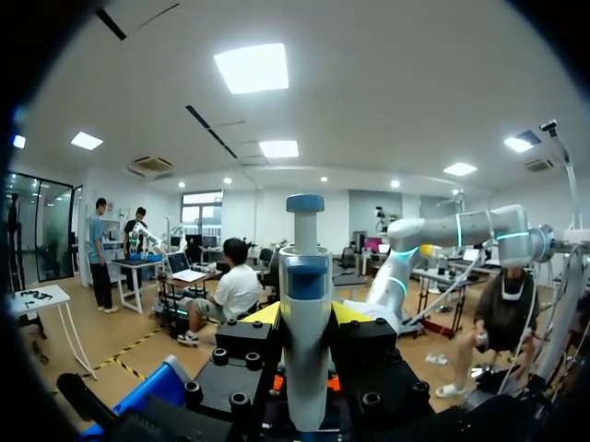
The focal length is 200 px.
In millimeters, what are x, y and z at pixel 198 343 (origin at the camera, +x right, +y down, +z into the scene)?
(-1166, 1254, 1660)

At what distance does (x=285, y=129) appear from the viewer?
2.446 metres

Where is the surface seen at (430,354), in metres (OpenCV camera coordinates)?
(1.299, 1.285, 1.413)

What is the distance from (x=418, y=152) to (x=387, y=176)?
1294 millimetres

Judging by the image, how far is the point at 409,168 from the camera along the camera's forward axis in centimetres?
361.0

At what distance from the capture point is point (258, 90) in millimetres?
1577

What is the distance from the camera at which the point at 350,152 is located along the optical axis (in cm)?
318.3

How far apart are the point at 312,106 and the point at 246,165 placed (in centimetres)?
226.9

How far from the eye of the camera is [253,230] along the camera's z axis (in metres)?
5.308

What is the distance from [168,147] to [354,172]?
365.6cm

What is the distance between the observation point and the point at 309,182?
4972 mm

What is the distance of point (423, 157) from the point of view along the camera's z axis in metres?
2.954

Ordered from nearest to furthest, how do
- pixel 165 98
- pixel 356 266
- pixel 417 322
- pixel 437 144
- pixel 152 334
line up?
pixel 165 98 → pixel 152 334 → pixel 417 322 → pixel 437 144 → pixel 356 266

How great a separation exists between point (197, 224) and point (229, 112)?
4.364m

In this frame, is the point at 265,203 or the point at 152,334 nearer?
the point at 152,334

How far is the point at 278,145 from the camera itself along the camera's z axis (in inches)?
114.65

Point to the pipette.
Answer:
(305, 276)
